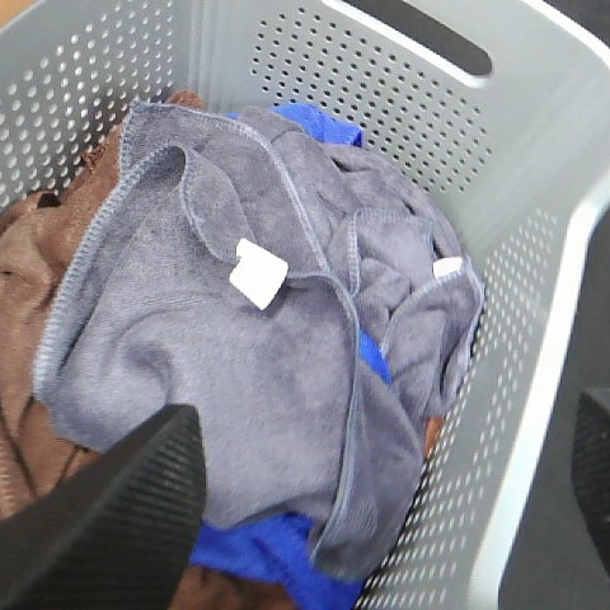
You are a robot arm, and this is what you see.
Q: Estimate how far the grey perforated basket at pixel (575, 164) sits to the left or right of the gripper tips. Give it in mm. No need to be exact.
A: right by 109 mm
Q: What's the camera depth reading for the grey-purple towel at pixel (233, 345)? Give it in mm. No need to be exact.
A: 307 mm
Q: 500 mm forward along the gripper axis — would that still leave it short of the grey perforated basket at pixel (575, 164)? (Y/N)
A: N
